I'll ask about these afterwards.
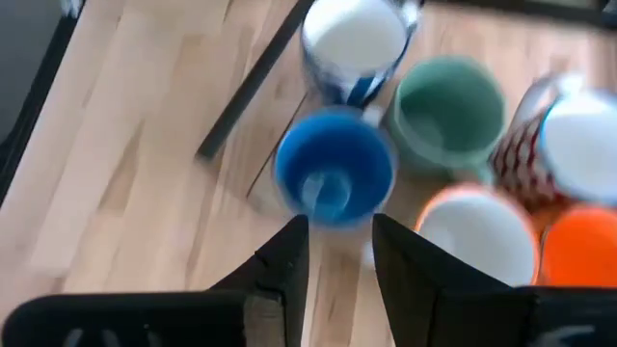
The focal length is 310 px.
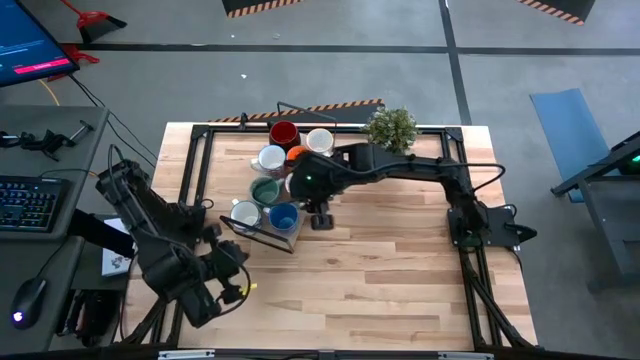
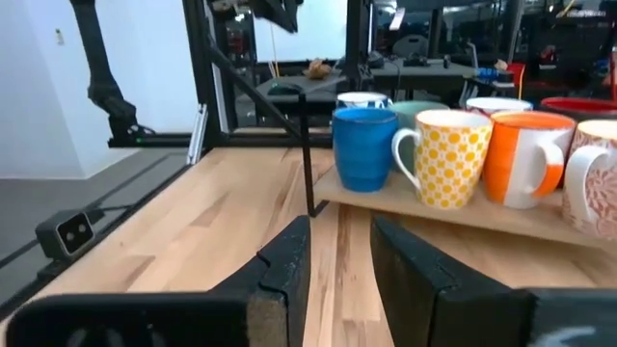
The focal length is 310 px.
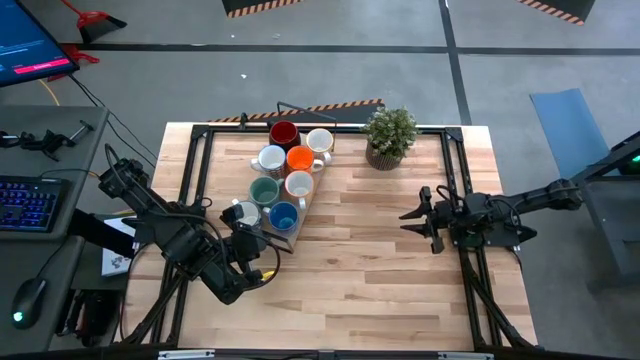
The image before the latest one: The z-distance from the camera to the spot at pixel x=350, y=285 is 330 mm.
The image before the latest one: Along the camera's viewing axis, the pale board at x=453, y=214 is 372 mm out.
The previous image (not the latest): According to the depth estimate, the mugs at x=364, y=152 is 394 mm from the camera.
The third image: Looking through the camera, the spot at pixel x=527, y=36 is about 2006 mm away.
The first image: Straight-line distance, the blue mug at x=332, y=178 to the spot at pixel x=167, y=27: 303 mm.
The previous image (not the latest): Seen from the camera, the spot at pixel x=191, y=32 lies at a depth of 673 mm.
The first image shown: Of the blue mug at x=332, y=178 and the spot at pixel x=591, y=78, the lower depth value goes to the blue mug at x=332, y=178.
